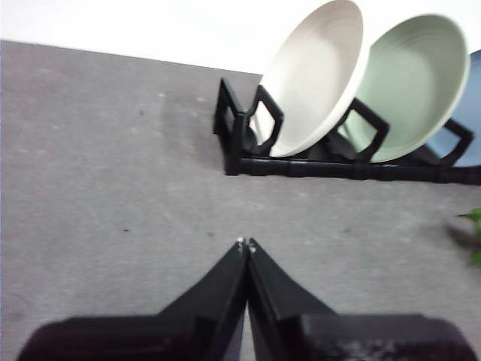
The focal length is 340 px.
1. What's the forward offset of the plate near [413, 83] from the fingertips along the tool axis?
~37.5 centimeters
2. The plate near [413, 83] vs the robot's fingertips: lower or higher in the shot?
higher
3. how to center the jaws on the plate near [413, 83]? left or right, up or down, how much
right: 23.1 centimeters; up: 3.3 centimeters
